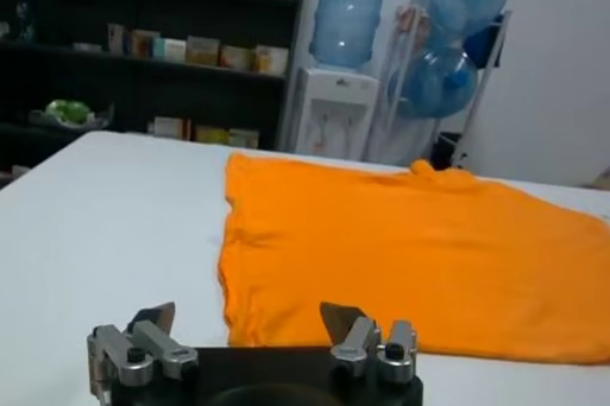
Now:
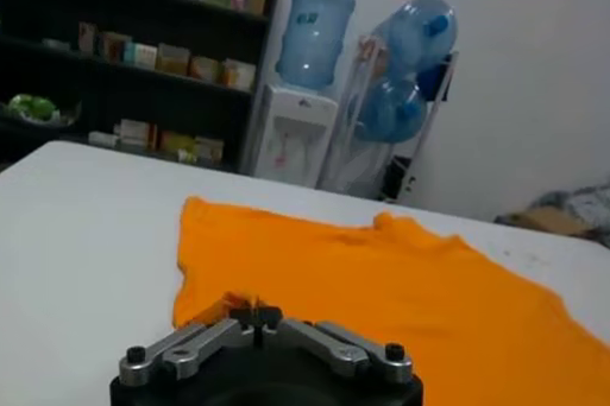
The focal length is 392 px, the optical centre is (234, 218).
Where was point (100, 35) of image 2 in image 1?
[129, 33]
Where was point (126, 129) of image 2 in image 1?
[160, 127]
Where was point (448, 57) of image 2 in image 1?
[500, 18]
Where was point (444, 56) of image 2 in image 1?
[494, 17]
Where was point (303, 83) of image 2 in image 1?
[340, 62]
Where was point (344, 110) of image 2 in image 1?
[384, 88]
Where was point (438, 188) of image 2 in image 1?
[492, 163]
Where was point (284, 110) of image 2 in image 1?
[321, 92]
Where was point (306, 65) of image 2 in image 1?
[341, 43]
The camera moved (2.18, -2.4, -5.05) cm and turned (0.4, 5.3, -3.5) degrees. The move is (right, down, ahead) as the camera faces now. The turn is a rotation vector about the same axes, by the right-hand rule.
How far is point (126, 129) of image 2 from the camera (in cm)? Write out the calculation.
In image 1: (160, 127)
Lens distortion: small
Without the rotation = (160, 127) rotated by (-0.4, -5.3, 3.5) degrees = (128, 122)
Shift in y = 122 - 129 = -7 px, too small to triangulate
Depth by eye ≈ 191.1 cm
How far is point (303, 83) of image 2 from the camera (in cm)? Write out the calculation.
In image 1: (340, 62)
Lens distortion: small
Without the rotation = (340, 62) rotated by (-0.4, -5.3, 3.5) degrees = (311, 74)
Shift in y = 74 - 83 = -9 px, too small to triangulate
Depth by eye ≈ 171.8 cm
